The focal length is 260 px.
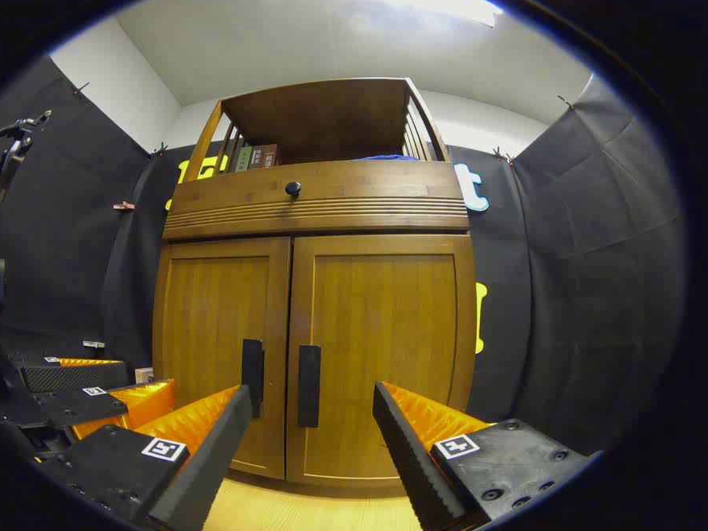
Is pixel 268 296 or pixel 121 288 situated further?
pixel 121 288

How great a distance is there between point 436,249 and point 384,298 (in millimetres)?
114

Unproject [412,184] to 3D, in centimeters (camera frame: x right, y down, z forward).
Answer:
(10.4, -15.4, 40.7)

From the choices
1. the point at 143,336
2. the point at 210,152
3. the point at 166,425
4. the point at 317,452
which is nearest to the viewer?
the point at 166,425

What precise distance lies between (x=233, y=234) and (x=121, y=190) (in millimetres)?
944

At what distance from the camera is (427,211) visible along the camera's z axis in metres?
0.389

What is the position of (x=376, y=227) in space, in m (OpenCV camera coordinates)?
(0.035, -0.065, 0.385)

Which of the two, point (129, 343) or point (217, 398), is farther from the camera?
point (129, 343)

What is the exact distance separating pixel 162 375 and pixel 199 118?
78.56 inches

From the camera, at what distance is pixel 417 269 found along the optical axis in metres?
0.369

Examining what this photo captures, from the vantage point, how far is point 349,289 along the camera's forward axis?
367 mm

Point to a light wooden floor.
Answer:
(307, 520)

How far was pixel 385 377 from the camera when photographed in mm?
334

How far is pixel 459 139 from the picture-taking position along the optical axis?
1236 mm

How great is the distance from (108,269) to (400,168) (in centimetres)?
110.1

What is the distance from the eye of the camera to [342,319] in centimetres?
35.7

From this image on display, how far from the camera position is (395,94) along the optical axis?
1.980ft

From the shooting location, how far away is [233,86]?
1.419 metres
